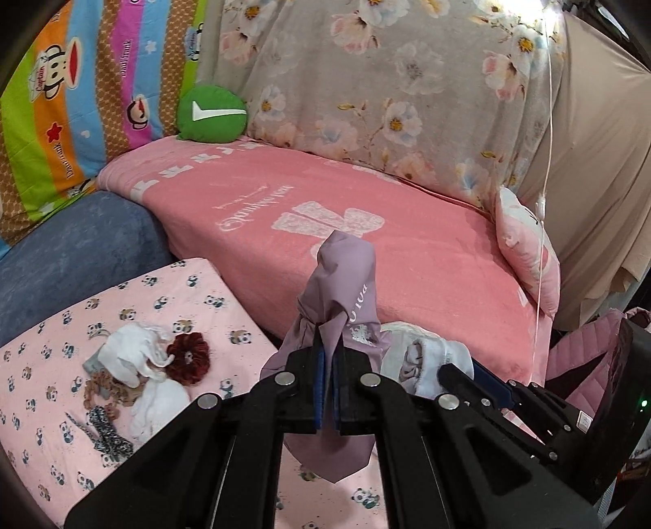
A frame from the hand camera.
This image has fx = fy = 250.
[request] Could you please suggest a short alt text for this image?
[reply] A black robotic gripper with purple cloth in front of a pink-covered bed and patterned fabrics.
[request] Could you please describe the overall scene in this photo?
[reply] A black robotic gripper reaches into a cosy space with a pink-covered bed or seat, surrounded by colourful striped and floral fabrics. In the lower left, a pink panda-print surface holds a small pile of hair accessories, including what look like scrunchies and a claw clip. A round green cushion sits at the back, and a white cable hangs down on the right.
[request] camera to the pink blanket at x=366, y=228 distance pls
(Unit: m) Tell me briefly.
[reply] Estimated at 0.606 m.
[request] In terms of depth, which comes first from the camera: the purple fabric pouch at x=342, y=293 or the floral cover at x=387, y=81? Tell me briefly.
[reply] That's the purple fabric pouch.
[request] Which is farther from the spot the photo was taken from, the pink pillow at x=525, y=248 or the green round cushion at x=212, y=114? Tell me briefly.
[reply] The green round cushion sits farther back.
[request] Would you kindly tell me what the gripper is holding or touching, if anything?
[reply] The gripper appears to be holding a piece of mauve-purple fabric between its jaws.
